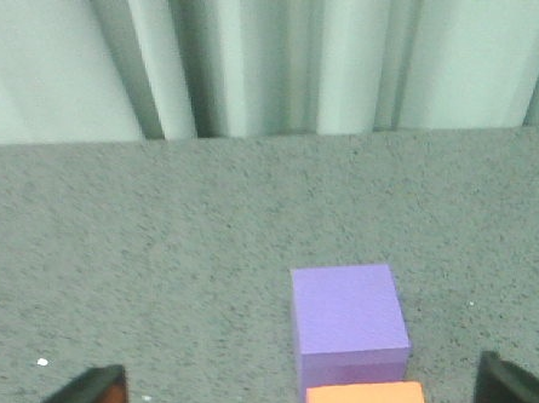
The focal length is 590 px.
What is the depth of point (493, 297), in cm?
42.3
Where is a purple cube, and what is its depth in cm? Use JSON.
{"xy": [351, 339], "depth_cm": 32.7}
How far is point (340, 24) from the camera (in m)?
0.481
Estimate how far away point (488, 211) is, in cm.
48.0
